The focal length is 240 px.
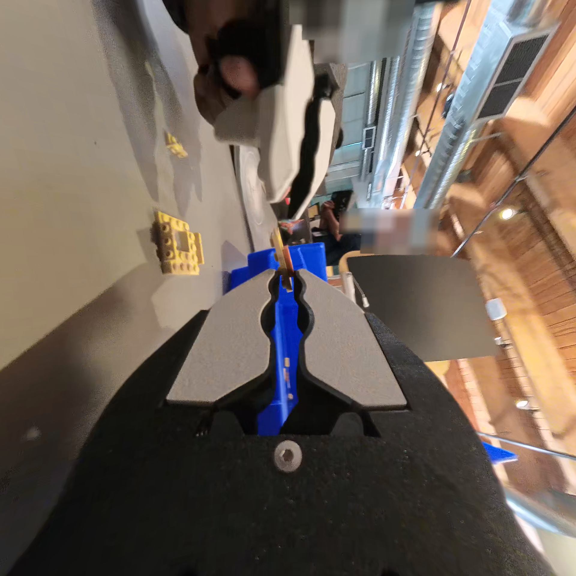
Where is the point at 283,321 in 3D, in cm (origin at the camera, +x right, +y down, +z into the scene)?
(-0.9, 7.0, 50.3)

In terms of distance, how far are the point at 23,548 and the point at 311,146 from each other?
0.722ft

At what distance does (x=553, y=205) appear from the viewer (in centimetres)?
220.6

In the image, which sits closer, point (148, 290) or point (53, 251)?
point (53, 251)

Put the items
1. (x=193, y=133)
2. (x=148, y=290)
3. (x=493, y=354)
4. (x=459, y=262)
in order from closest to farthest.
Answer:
(x=148, y=290)
(x=193, y=133)
(x=493, y=354)
(x=459, y=262)

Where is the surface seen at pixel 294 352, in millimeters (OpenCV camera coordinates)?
(13, 129, 486)

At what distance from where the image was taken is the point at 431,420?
6.1cm

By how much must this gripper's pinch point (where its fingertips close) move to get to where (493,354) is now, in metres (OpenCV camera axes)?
(0.564, 0.190, 0.516)

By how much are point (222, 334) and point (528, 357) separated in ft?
13.175

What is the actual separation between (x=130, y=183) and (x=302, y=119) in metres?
0.105

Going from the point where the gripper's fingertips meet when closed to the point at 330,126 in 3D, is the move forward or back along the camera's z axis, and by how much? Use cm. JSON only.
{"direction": "forward", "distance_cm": 3.5}

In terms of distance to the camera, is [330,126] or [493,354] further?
[493,354]

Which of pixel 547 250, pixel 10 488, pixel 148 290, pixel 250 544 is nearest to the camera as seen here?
pixel 250 544

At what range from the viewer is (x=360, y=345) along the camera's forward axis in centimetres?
8.2

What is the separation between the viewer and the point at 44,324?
8.6cm

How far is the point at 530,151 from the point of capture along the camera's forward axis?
2.418 meters

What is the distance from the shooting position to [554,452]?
2.310 metres

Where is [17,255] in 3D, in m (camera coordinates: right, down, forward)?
(-0.090, -0.011, 0.080)

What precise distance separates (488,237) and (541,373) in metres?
1.830

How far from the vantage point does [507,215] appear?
114.93 inches

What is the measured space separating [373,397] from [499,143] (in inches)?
180.24

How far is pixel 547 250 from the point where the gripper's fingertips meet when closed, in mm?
3983

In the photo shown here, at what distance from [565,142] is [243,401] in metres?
3.879

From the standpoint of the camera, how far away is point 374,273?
2.124 feet

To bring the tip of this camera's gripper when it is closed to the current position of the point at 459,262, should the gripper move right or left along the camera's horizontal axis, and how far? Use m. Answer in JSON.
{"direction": "right", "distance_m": 0.516}

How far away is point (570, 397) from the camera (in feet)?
8.556
